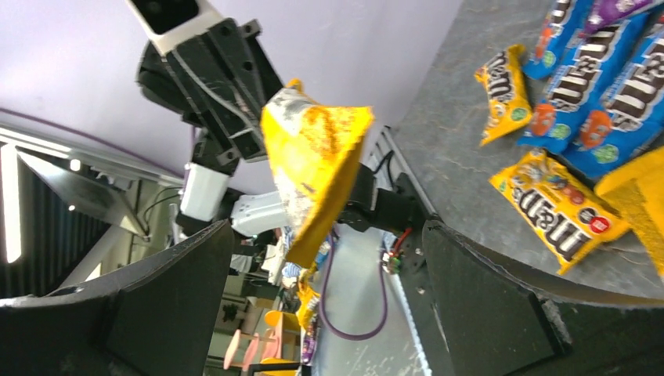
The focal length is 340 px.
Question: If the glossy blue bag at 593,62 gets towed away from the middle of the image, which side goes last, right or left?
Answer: Left

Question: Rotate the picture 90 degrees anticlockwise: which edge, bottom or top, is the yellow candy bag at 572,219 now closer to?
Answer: Top

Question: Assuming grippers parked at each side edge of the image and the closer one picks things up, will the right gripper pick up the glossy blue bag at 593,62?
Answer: Yes

